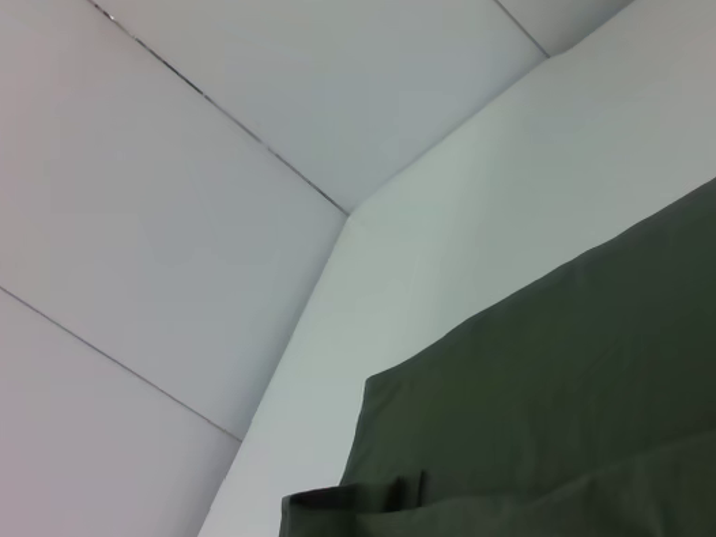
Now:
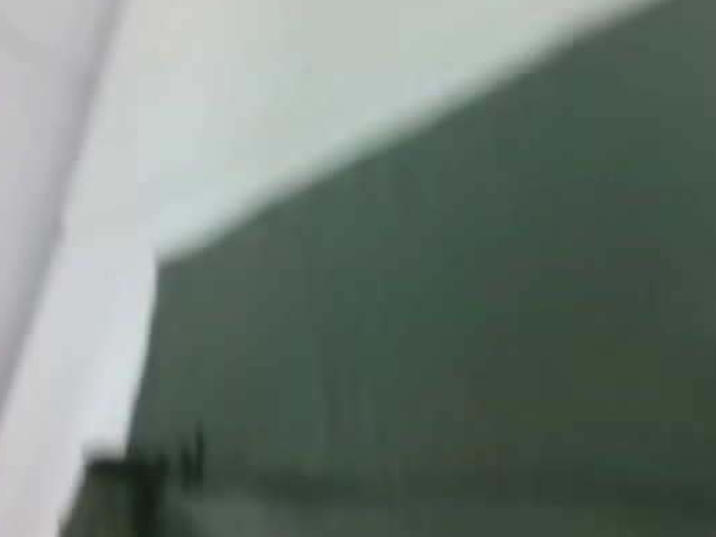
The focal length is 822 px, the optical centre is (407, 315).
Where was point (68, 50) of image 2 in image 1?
[221, 385]
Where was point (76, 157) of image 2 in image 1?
[212, 484]
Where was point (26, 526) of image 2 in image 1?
out of view
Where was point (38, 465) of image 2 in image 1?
out of view
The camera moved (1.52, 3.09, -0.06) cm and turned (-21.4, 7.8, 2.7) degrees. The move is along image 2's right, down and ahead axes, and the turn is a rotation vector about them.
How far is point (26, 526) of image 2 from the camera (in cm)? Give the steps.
Same point in image 1: out of view, so can't triangulate
Depth ~ 68.3 cm
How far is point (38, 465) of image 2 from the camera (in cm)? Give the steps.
Same point in image 1: out of view, so can't triangulate
Depth ~ 70.9 cm
